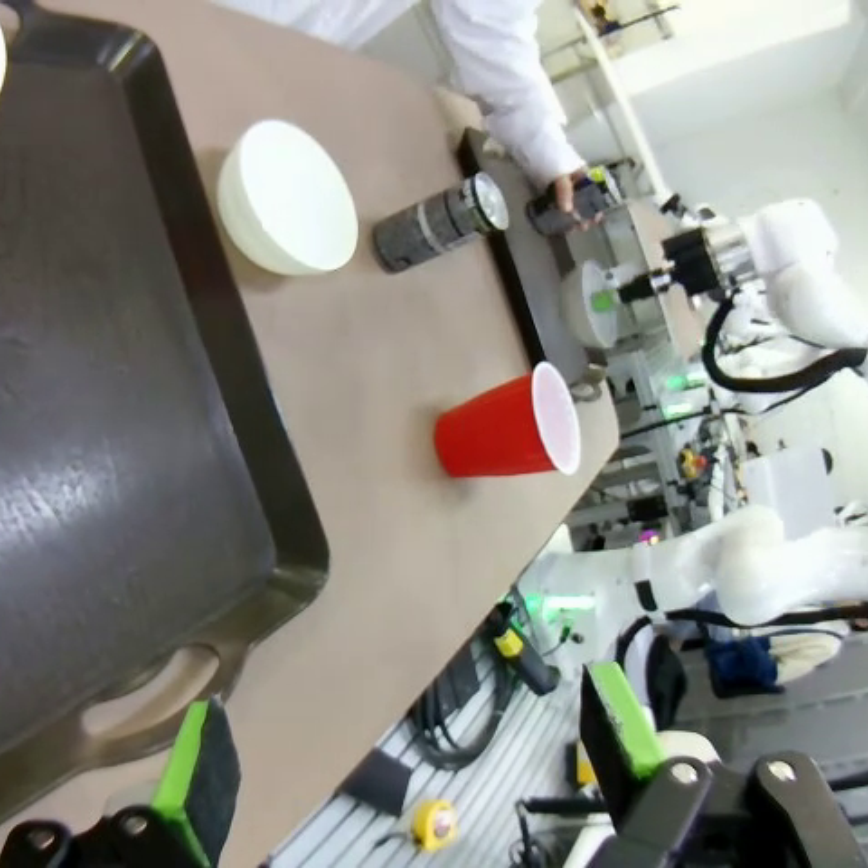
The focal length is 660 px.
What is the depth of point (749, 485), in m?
2.678
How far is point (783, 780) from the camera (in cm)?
7.6
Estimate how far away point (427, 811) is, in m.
0.665
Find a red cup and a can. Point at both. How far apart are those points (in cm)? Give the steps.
Red cup: at (509, 425), depth ≈ 52.6 cm
Can: at (433, 221), depth ≈ 52.7 cm
Offset in the image plane ≈ 18.2 cm
Depth offset = 52.7 − 52.6 = 0.1 cm
Distance = √(offset in the image plane² + depth offset²) = √(18.2² + 0.1²) = 18.2 cm
